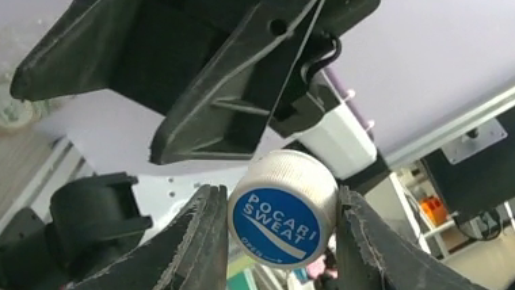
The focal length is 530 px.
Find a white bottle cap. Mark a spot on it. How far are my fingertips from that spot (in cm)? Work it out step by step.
Where the fingertips would meet: at (280, 200), depth: about 14.9 cm
White bottle cap: at (283, 201), depth: about 13.7 cm
Ahead = object depth - fingertip depth = 13.7 - 14.9 = -1.2 cm
Right of the fingertips: about 0.1 cm
Down from the fingertips: about -0.1 cm
Straight-line distance = sqrt(ahead^2 + right^2 + down^2) = sqrt((-1.2)^2 + 0.1^2 + (-0.1)^2) = 1.2 cm
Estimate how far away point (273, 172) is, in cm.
13.8
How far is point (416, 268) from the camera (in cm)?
8.7
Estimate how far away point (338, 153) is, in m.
0.53
